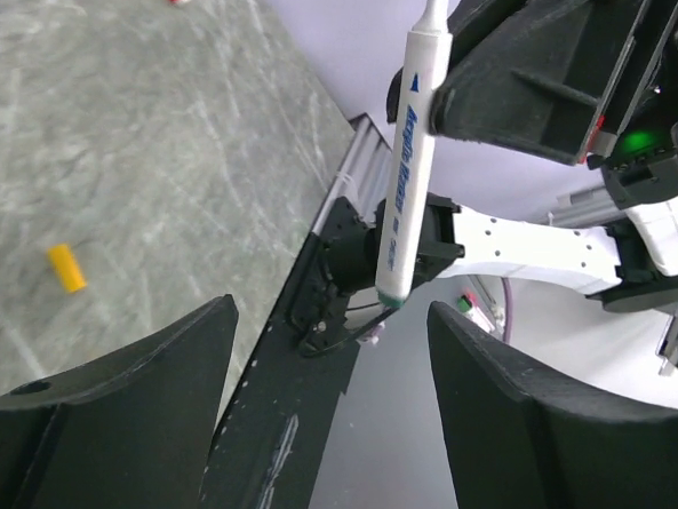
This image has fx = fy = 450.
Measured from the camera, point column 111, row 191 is 33 cm away.
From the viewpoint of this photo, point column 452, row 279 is 80 cm away.
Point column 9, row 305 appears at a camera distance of 26 cm.
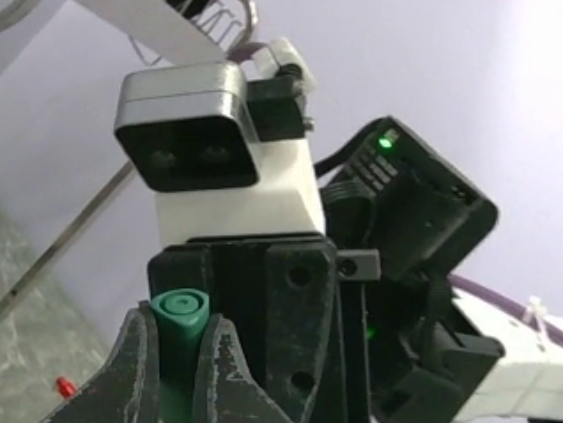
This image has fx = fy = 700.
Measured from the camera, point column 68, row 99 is 94 cm away.
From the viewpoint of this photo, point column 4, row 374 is 65 cm away.
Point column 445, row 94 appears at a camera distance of 85 cm.
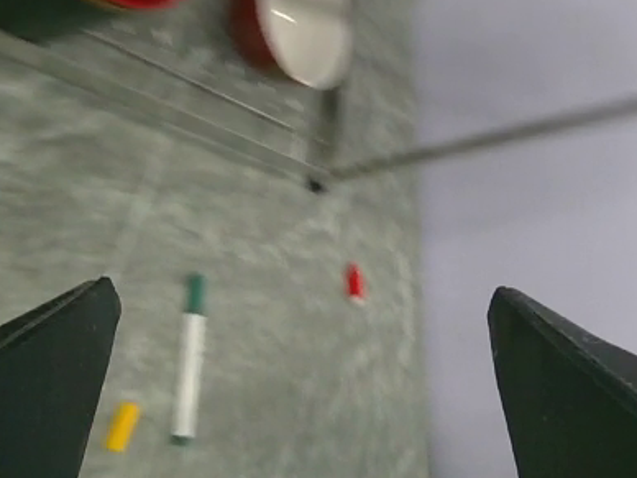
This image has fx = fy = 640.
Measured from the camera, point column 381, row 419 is 68 cm away.
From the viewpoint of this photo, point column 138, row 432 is 44 cm away.
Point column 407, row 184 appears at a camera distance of 79 cm.
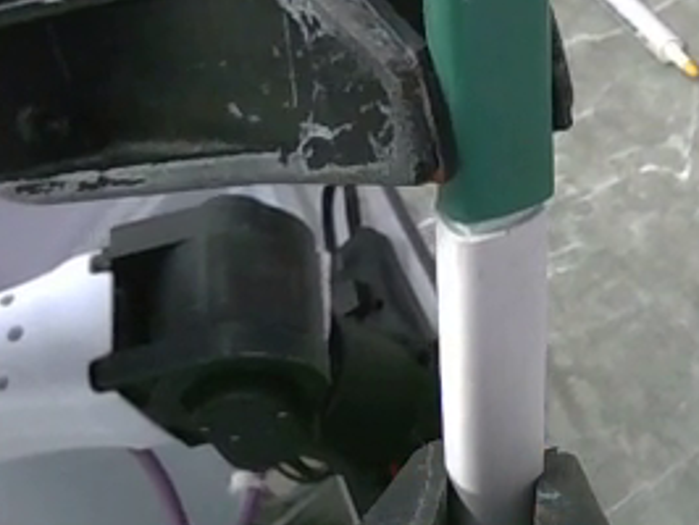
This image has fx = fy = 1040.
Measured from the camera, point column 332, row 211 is 56 cm away.
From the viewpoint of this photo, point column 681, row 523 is 36 cm away.
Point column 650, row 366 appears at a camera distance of 40 cm.
